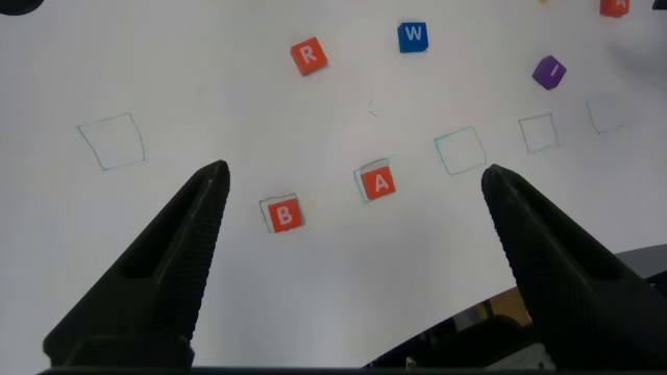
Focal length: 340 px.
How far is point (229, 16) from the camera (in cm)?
35.8
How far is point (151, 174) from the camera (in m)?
0.339
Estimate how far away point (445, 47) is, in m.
0.409
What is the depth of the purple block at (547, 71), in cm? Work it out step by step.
Real size ≈ 3.6 cm
Opposite edges: (538, 63), (559, 82)
Size in the image = sqrt((559 - 538)^2 + (82 - 63)^2) = 28 px
Distance = focal length * real size / size in the image = 340 * 3.6 / 28 = 43.7 cm
